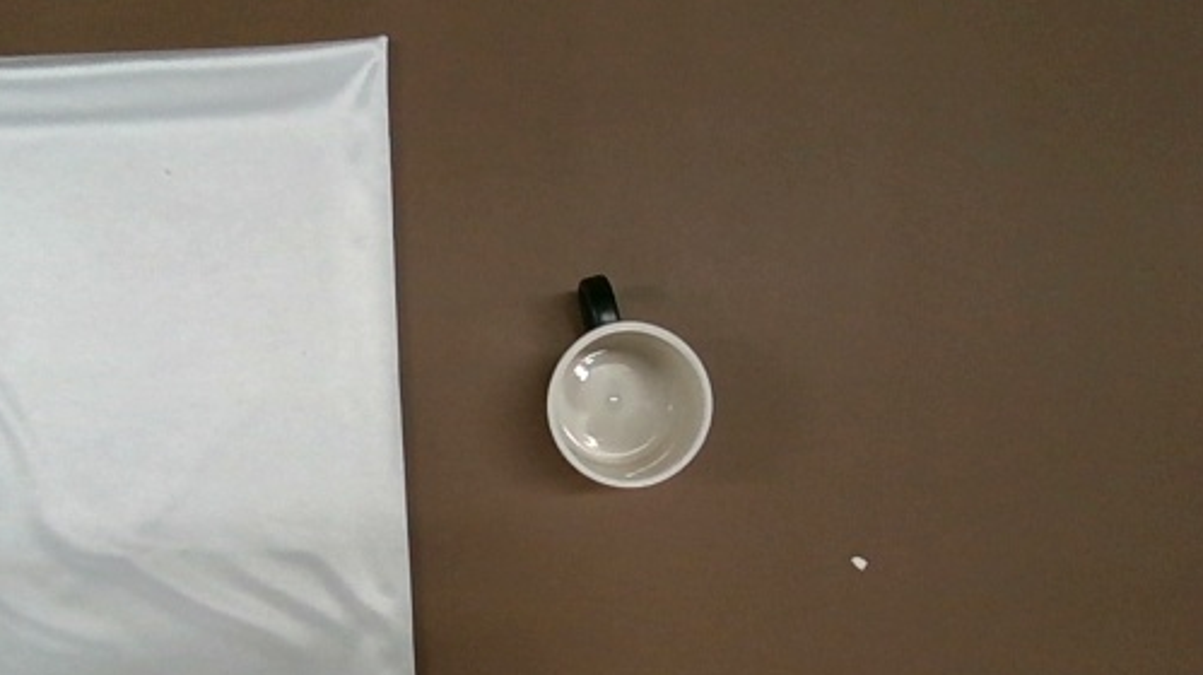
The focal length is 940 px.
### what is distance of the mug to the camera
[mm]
about 613 mm

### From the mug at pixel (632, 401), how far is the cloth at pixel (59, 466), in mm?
about 390 mm

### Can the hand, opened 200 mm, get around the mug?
yes

